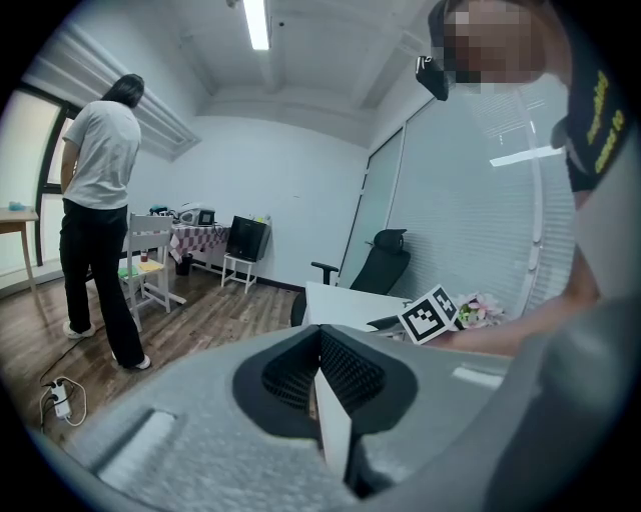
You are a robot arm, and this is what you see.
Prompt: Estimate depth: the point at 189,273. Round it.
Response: Roughly 1.78 meters.

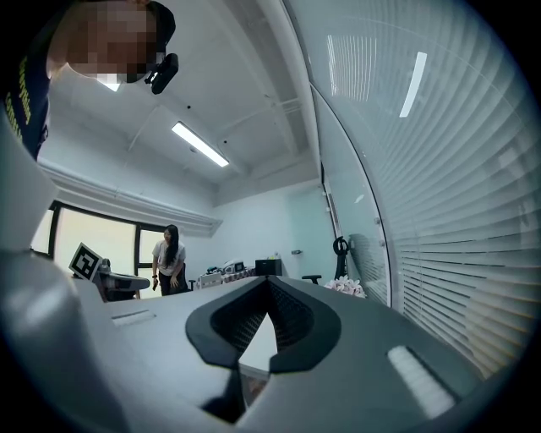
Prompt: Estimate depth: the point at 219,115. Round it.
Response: Roughly 1.96 meters.

